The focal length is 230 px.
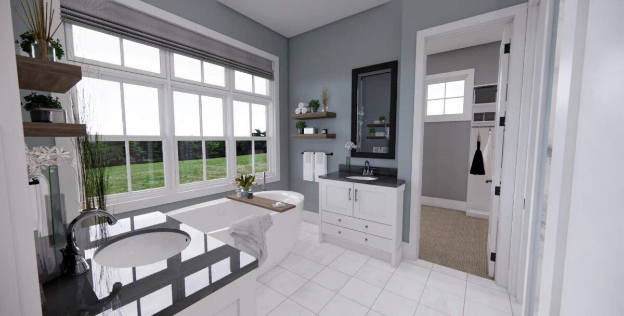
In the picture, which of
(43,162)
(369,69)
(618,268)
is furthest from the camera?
(369,69)

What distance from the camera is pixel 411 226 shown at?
8.87ft

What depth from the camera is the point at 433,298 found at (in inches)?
81.5

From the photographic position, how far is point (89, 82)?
2.09 metres

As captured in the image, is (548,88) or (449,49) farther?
(449,49)

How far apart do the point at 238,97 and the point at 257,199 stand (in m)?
1.55

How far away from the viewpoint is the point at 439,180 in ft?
14.8

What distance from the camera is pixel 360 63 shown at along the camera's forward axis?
3.25 meters

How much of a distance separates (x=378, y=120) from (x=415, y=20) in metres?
1.21

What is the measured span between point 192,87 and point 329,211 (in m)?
2.32

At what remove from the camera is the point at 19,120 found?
0.44 m

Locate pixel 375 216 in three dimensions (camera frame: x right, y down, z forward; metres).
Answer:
(0.73, 0.67, 2.66)

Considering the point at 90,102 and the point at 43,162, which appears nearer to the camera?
the point at 43,162

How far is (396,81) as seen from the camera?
2.94 metres

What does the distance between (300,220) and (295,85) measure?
2296mm

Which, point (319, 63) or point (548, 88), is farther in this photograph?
point (319, 63)

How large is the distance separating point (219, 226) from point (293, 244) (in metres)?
0.91

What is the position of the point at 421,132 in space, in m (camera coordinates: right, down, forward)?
(1.22, -0.28, 2.58)

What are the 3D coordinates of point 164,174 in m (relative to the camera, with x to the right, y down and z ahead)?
(-1.71, 0.19, 2.67)

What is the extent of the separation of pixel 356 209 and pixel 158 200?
2242mm

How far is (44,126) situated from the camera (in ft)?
3.45

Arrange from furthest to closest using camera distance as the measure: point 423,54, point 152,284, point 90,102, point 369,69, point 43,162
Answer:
point 369,69 → point 423,54 → point 90,102 → point 43,162 → point 152,284

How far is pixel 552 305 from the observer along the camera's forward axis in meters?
0.52
